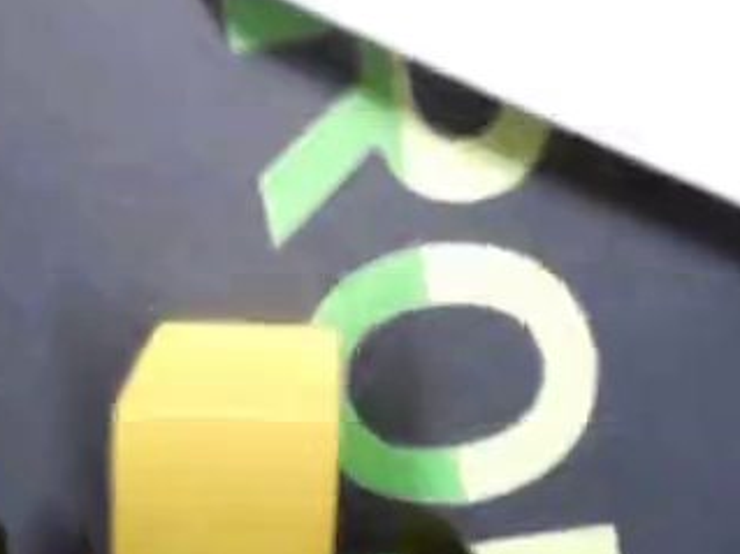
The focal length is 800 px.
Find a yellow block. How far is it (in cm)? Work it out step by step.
Location: (191, 529)
Opposite edges: (111, 465), (338, 473)
Size in pixels = √((338 - 111)² + (473 - 465)²) = 227 px
True size ≈ 2.8 cm
Depth = focal length × true size / size in pixels = 800 × 2.8 / 227 = 9.9 cm
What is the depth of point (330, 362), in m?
0.116
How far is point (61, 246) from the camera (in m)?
0.126
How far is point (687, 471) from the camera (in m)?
0.131
